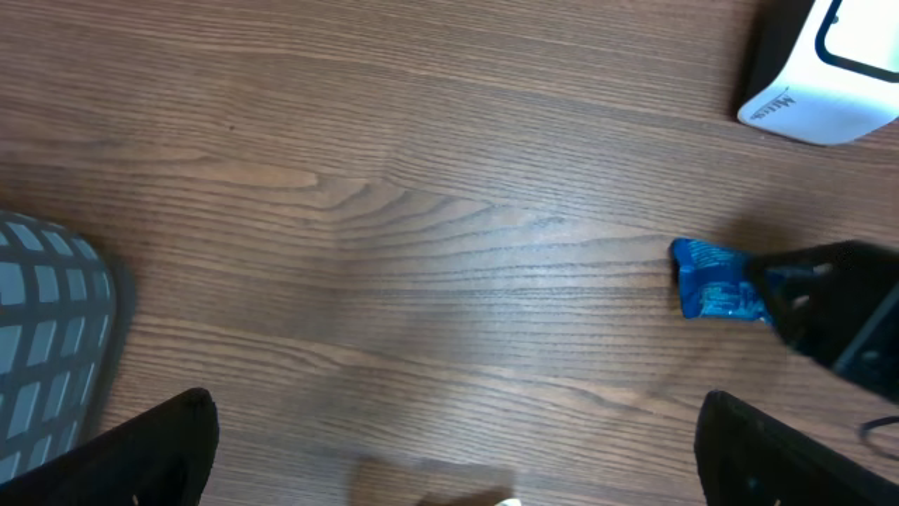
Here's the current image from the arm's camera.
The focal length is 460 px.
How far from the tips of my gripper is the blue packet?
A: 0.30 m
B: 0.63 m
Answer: A
